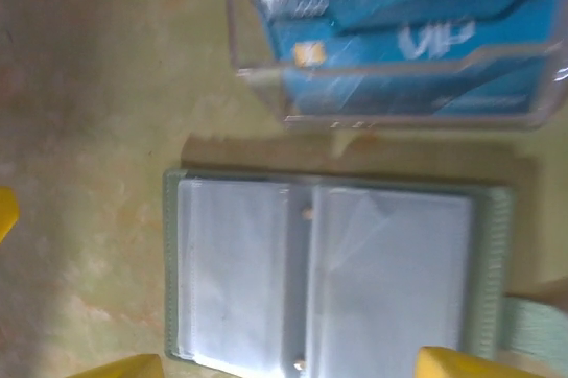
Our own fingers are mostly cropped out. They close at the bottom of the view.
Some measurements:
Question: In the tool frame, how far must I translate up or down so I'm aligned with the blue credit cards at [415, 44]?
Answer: up: 2.6in

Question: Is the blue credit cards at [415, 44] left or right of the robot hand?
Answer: right

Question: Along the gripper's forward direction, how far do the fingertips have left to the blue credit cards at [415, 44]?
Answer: 2.9in

